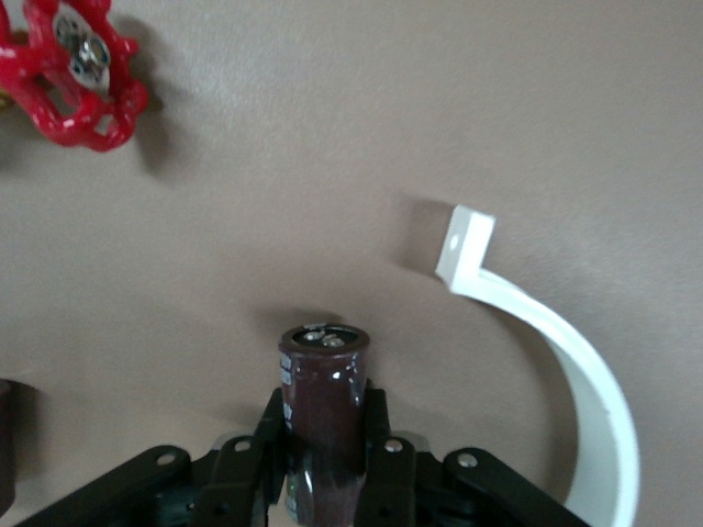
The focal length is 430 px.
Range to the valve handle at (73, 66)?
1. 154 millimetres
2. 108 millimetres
2

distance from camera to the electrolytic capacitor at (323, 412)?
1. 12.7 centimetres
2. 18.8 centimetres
1

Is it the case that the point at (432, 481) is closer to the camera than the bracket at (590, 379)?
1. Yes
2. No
1

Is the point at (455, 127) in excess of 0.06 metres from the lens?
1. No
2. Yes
2

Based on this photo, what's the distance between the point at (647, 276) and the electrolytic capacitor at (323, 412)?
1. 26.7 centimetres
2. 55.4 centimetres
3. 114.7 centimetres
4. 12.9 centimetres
4

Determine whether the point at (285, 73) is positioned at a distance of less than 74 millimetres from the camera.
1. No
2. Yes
1

